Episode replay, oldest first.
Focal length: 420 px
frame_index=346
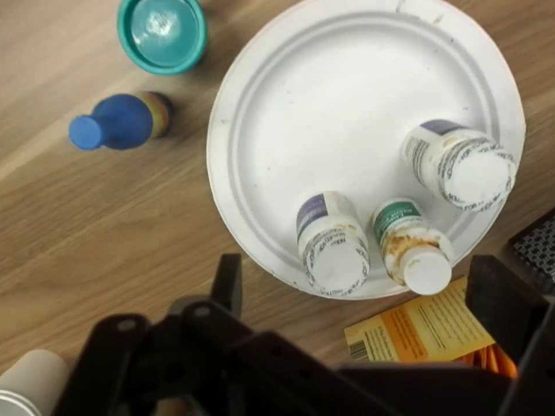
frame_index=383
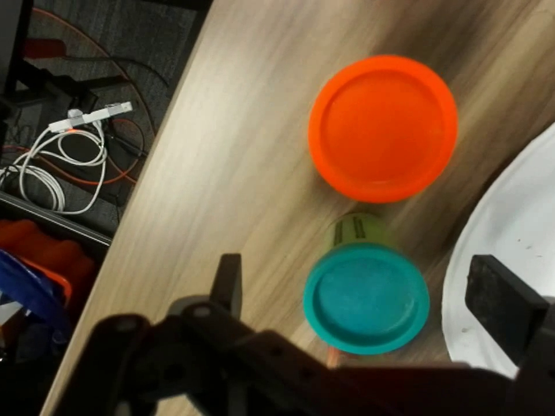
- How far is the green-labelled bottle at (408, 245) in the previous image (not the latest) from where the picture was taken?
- 256 millimetres
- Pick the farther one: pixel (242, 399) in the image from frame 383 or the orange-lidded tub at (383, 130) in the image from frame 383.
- the orange-lidded tub at (383, 130) in the image from frame 383
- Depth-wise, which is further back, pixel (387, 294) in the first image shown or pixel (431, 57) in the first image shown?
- pixel (387, 294) in the first image shown
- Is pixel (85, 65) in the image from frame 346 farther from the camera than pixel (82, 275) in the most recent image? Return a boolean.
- false
